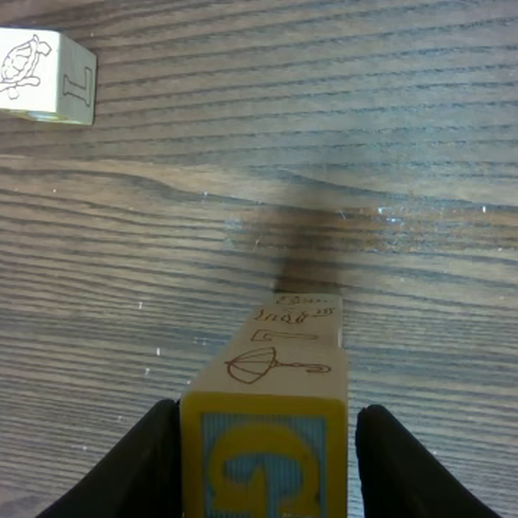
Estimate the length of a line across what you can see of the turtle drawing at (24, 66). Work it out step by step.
True span ~ 2.5 cm
Opposite edges: (10, 96), (38, 38)
Span in the image = sqrt((38 - 10)**2 + (96 - 38)**2) = 64 px
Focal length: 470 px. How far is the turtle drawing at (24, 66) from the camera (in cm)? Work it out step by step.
Depth = focal length * true span / span in the image = 470 * 2.5 / 64 = 18.4 cm
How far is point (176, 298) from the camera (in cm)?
20.9
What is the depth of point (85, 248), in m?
0.212
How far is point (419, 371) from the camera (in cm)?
19.8
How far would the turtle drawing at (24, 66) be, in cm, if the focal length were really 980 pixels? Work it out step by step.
Depth = focal length * true span / span in the image = 980 * 2.5 / 64 = 38.3 cm
